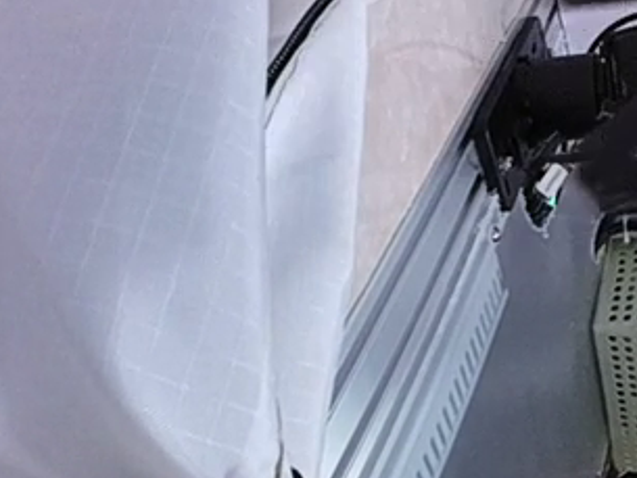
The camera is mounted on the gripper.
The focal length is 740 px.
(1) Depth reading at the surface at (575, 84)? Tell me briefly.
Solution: 482 mm, roughly.
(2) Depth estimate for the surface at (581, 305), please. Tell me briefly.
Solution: The depth is 699 mm.
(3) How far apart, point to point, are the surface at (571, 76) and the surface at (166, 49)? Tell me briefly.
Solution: It's about 439 mm.
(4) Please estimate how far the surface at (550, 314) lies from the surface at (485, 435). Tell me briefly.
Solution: ~179 mm
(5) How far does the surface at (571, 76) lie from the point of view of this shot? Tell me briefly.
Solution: It's about 484 mm away.
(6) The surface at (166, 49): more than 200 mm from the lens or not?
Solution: No.
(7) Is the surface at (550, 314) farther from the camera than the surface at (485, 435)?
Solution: Yes.
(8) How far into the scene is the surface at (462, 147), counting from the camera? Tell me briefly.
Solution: That's 439 mm.
